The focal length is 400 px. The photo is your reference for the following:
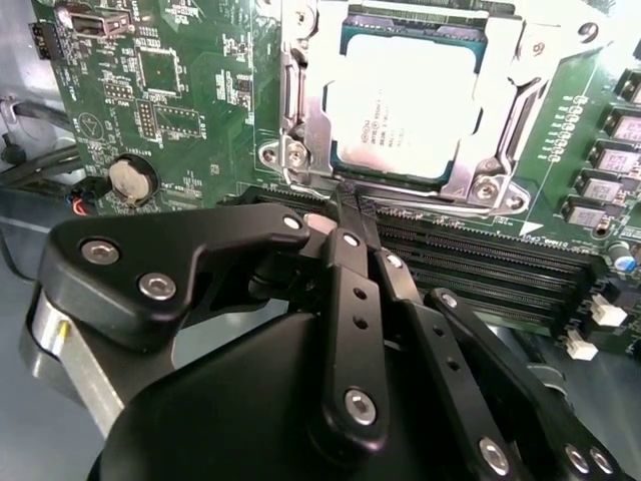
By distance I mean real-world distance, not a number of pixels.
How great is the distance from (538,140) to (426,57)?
4.7cm

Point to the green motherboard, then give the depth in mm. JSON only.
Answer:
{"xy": [171, 90], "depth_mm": 154}

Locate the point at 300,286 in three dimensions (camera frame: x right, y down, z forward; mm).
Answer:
(-5, 13, 112)

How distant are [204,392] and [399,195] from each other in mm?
110

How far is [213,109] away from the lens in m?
0.154

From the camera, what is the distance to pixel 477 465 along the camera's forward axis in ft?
0.200

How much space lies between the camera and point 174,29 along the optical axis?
140 mm

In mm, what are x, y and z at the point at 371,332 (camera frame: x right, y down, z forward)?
(11, 19, 80)

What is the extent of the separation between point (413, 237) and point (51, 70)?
180 mm

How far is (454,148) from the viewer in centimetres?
13.1

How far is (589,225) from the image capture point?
0.135 m

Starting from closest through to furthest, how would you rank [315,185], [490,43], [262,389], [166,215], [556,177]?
[262,389] → [166,215] → [490,43] → [556,177] → [315,185]

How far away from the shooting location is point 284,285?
11.0 cm

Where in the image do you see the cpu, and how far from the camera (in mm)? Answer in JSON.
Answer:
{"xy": [401, 100], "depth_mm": 127}

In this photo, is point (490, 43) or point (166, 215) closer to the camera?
point (166, 215)

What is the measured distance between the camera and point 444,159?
134 mm

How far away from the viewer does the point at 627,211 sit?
135mm

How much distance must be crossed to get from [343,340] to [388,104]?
0.084 metres

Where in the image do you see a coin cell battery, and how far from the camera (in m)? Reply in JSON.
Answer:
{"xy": [133, 180], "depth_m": 0.178}

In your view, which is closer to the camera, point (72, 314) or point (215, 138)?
point (72, 314)
